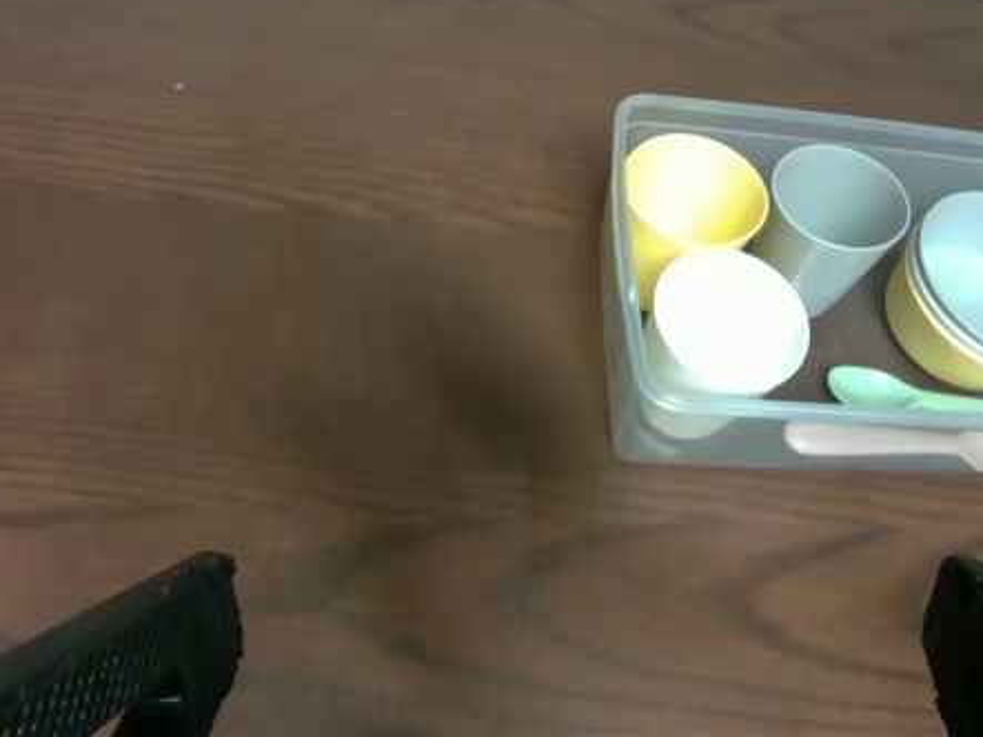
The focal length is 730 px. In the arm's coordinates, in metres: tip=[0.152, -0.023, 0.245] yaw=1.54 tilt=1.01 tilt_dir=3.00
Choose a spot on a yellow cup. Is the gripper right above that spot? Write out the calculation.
Yellow cup: at (697, 196)
Going straight down, the gripper lands at: (464, 726)
Error right in the image ≈ 0.104 m
Error up in the image ≈ 0.264 m
Image right, in the arm's axes = (cos(yaw), sin(yaw)) = (cos(1.54), sin(1.54)) = (0.031, 1.000)
Image up, in the arm's axes = (-sin(yaw), cos(yaw)) = (-1.000, 0.031)
Move = error right × image right + error up × image up = 0.104 × (0.031, 1.000) + 0.264 × (-1.000, 0.031) = (-0.261, 0.112) m
New position = tip + move = (0.152, -0.023) + (-0.261, 0.112) = (-0.109, 0.089) m
Length of the move = √((-0.261)² + 0.112²) = 0.284 m
Lined up (within 0.02 m)? 0.284 ≥ 0.02, so no
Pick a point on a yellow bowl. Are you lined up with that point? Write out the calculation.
Yellow bowl: at (946, 358)
Going straight down, the gripper lands at: (464, 726)
Error right in the image ≈ 0.254 m
Error up in the image ≈ 0.190 m
Image right, in the arm's axes = (cos(yaw), sin(yaw)) = (cos(1.54), sin(1.54)) = (0.031, 1.000)
Image up, in the arm's axes = (-sin(yaw), cos(yaw)) = (-1.000, 0.031)
Move = error right × image right + error up × image up = 0.254 × (0.031, 1.000) + 0.190 × (-1.000, 0.031) = (-0.182, 0.260) m
New position = tip + move = (0.152, -0.023) + (-0.182, 0.260) = (-0.030, 0.237) m
Length of the move = √((-0.182)² + 0.260²) = 0.317 m
Lined up (within 0.02 m)? 0.317 ≥ 0.02, so no
